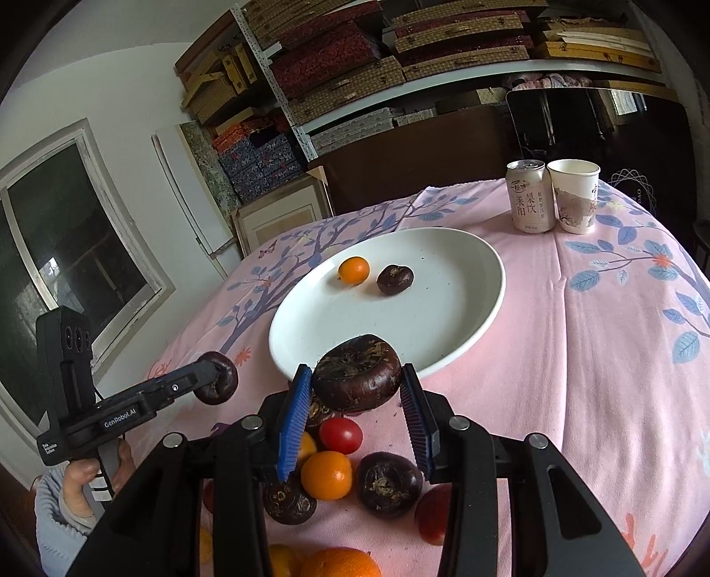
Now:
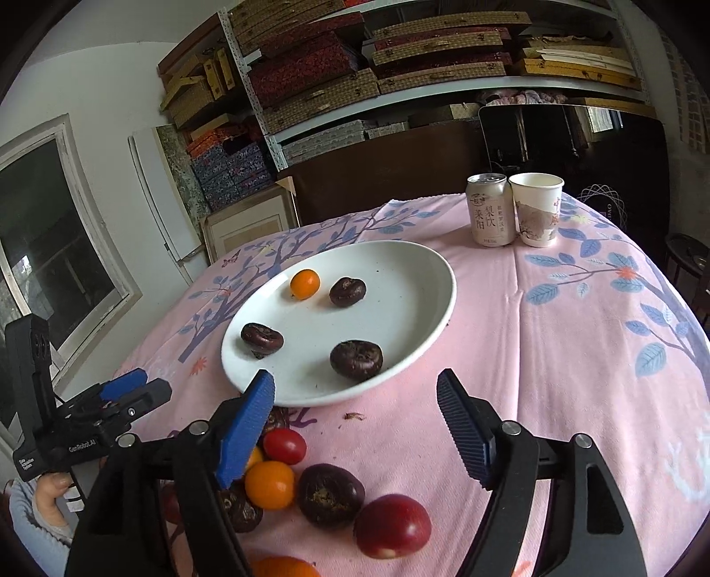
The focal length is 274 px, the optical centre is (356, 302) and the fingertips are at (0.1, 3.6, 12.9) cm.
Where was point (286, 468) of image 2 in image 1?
[343, 457]
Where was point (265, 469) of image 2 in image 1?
[322, 459]
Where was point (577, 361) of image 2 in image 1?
[620, 347]
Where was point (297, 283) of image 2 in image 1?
[346, 271]
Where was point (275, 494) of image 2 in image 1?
[333, 485]
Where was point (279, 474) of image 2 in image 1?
[337, 464]
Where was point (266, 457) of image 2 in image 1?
[321, 447]
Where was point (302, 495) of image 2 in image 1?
[361, 485]
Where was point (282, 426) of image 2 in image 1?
[336, 415]
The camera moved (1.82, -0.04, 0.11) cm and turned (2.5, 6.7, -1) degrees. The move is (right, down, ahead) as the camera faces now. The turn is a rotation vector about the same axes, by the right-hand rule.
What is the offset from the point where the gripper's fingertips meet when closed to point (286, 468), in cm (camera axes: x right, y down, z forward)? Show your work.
In image 1: (343, 457)
Lens distortion: too large to triangulate
Depth ≈ 15.3 cm
Right of the camera ≈ -4.6 cm
Down from the camera ≈ 10.9 cm
Offset = (right, down, depth) - fingertips = (-4.6, 10.9, 15.3) - (0.1, 3.6, 12.9) = (-4.7, 7.3, 2.4) cm
Between the fingers? no
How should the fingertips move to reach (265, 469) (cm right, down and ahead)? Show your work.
In image 1: (322, 459)
Lens distortion: too large to triangulate
Depth ≈ 14.8 cm
Right of the camera ≈ -6.0 cm
Down from the camera ≈ 10.9 cm
Offset = (right, down, depth) - fingertips = (-6.0, 10.9, 14.8) - (0.1, 3.6, 12.9) = (-6.1, 7.3, 1.9) cm
Between the fingers? no
